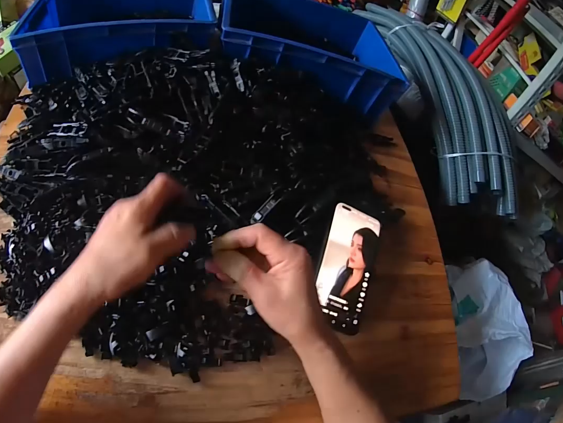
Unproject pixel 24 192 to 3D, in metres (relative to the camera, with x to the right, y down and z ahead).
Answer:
(-0.310, -0.033, 0.303)

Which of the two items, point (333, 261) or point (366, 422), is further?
point (333, 261)

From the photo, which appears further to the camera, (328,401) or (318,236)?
(318,236)

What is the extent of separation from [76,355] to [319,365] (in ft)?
0.823

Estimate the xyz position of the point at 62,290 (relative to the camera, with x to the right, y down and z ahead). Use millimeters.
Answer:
(-159, 56, 191)

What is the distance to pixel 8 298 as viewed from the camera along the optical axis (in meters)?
0.253

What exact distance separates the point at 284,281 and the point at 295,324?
3.7cm

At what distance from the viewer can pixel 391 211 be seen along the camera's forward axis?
496 mm

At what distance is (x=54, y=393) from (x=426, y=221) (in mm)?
600

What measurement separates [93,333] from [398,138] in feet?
2.060

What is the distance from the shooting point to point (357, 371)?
34.1cm

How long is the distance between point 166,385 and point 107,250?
17.2cm

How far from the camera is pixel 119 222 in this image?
0.716 ft

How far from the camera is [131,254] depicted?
0.206 metres

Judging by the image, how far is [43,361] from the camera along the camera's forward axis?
0.180 meters

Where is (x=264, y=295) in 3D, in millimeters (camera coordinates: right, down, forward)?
(-13, 68, 255)

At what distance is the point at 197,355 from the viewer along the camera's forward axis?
0.307 m

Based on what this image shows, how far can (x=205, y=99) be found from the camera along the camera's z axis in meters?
0.413

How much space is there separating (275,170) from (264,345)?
21.4 cm

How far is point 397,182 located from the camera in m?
0.560
